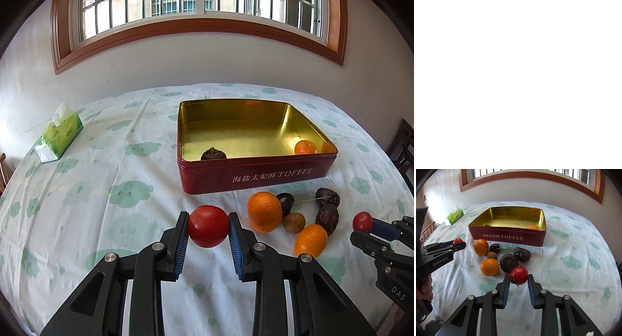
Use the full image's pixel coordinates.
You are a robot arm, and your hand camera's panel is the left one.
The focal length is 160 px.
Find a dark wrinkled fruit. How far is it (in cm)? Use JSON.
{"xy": [213, 155], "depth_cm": 21.0}
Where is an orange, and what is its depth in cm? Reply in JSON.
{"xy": [305, 147], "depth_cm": 21.5}
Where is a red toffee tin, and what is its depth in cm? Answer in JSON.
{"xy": [258, 174], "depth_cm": 18.2}
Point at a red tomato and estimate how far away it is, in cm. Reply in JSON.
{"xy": [208, 226], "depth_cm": 10.1}
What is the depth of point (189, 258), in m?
0.138
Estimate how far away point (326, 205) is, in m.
0.149
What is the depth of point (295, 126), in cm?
29.2
